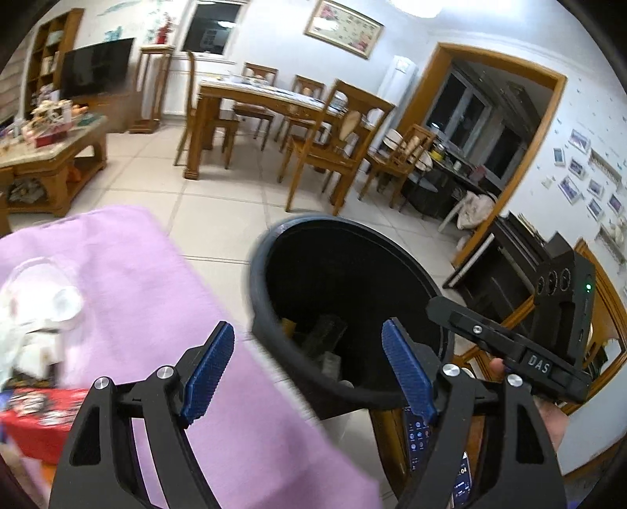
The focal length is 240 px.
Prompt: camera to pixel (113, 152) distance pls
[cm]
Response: About 160.4 centimetres

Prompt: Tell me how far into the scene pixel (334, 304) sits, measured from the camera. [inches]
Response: About 17.9 inches

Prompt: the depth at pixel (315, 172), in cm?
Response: About 258.3 centimetres

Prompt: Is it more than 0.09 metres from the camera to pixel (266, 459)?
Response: Yep

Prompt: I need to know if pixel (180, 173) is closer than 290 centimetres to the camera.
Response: Yep

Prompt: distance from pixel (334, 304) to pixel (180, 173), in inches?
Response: About 72.0 inches

